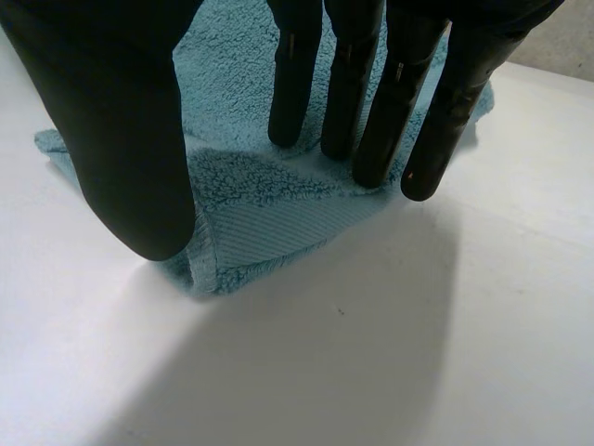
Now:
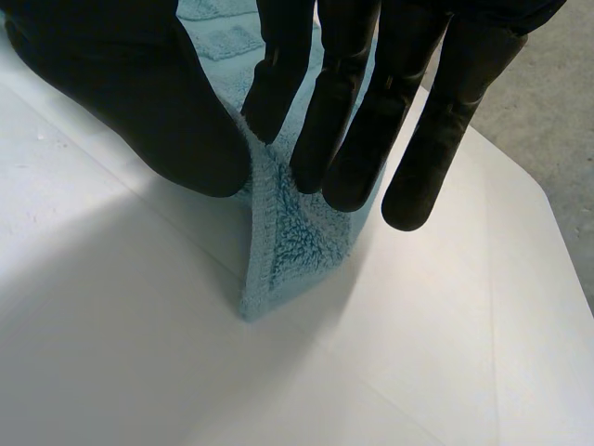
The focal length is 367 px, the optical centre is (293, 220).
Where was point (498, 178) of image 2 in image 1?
out of view
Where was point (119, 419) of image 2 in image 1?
out of view
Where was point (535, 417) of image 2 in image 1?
out of view
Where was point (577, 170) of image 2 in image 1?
out of view
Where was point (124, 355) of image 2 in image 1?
out of view
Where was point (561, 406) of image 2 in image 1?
out of view
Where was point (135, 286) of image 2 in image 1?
out of view
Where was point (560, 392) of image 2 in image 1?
out of view
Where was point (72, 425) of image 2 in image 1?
out of view
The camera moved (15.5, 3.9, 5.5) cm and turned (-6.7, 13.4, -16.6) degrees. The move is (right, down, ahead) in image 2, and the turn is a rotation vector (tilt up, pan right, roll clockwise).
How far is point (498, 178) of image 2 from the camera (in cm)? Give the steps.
Same point in image 1: out of view, so can't triangulate
Depth by eye ≈ 44.7 cm
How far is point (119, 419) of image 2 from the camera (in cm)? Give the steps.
Same point in image 1: out of view, so can't triangulate
Depth by eye ≈ 9.2 cm
